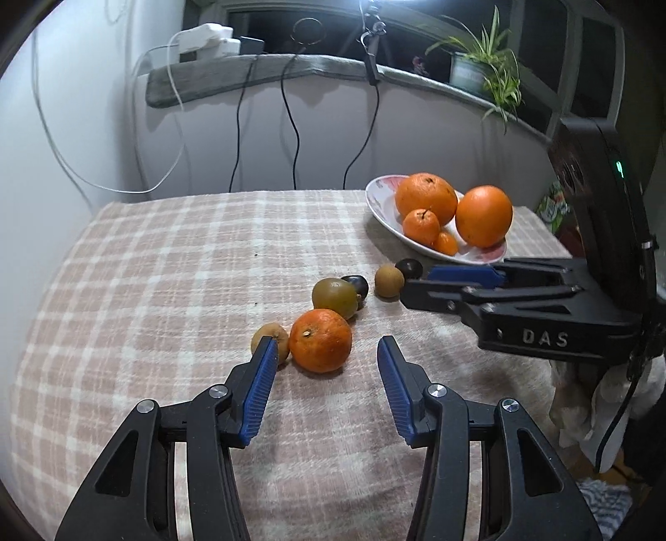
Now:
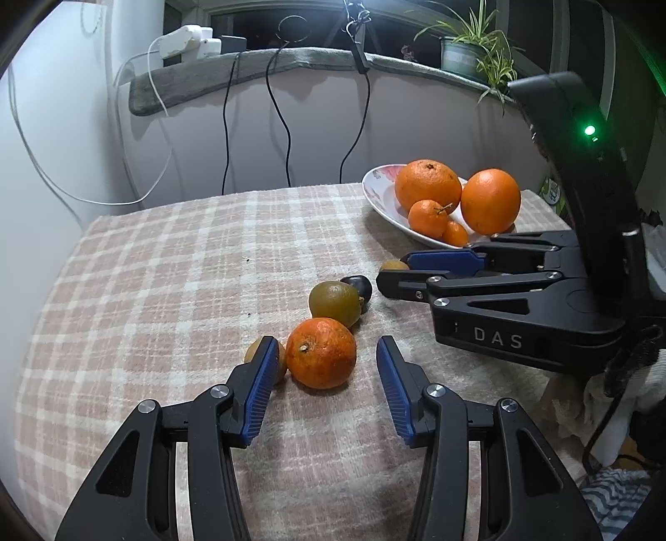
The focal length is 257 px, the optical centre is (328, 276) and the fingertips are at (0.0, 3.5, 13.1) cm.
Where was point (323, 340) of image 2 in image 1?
[323, 328]
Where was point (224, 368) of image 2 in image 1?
[231, 350]
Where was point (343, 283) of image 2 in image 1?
[343, 281]
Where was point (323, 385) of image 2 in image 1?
[321, 368]
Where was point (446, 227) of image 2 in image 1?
[437, 236]
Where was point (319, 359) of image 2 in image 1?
[319, 344]
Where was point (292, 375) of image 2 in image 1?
[294, 359]
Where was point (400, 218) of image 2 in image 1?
[397, 226]
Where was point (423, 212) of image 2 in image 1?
[418, 222]
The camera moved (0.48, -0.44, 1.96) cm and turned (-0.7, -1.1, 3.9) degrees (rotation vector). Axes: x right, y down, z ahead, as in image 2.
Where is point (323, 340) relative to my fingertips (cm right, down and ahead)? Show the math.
In image 1: (323, 328)
Lens distortion: too large to triangulate
Depth by eye ≈ 12.4 cm
Right of the camera = (x − centre x) × depth ÷ focal length = (323 − 328) × 12.4 ÷ 257 = -0.2 cm
Down from the camera = (y − centre y) × depth ÷ focal length = (340 − 276) × 12.4 ÷ 257 = 3.1 cm
From the fingertips = (right, down, depth) − fingertips = (-0.2, 3.1, 12.4) − (0.0, 3.5, 13.1) = (-0.2, -0.4, -0.7) cm
Would closing now pinch that exact spot? yes
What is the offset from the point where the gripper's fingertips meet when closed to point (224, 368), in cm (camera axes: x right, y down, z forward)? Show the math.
In image 1: (231, 350)
Lens distortion: too large to triangulate
Depth by eye ≈ 14.1 cm
Right of the camera ≈ -6.3 cm
Down from the camera ≈ 5.6 cm
From the fingertips = (right, down, depth) − fingertips = (-6.3, 5.6, 14.1) − (0.0, 3.5, 13.1) = (-6.3, 2.1, 1.0) cm
Would closing now pinch that exact spot? no
